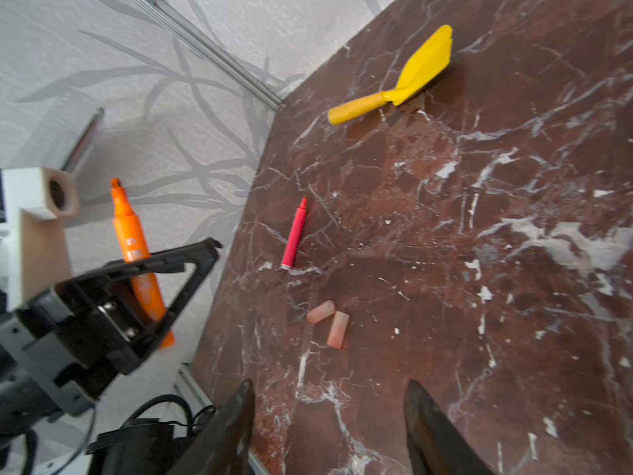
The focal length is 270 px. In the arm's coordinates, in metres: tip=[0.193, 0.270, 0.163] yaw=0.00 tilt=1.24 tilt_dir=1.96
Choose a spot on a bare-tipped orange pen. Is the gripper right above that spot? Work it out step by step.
Bare-tipped orange pen: pixel (128, 234)
Spot straight below the gripper: (494, 409)
Gap right in the image: about -0.122 m
Gap up in the image: about 0.096 m
Image right, in the arm's axes = (cos(yaw), sin(yaw)) = (cos(0.00), sin(0.00)) = (1.000, 0.000)
Image up, in the arm's axes = (-sin(yaw), cos(yaw)) = (0.000, 1.000)
Move = gap right * image right + gap up * image up = -0.122 * (1.000, 0.000) + 0.096 * (0.000, 1.000) = (-0.122, 0.096) m
Goal = tip + move = (0.193, 0.270) + (-0.122, 0.096) = (0.071, 0.366) m
Length of the move = sqrt((-0.122)^2 + 0.096^2) = 0.155 m
Lined up (within 0.02 m)? 0.155 >= 0.02, so no
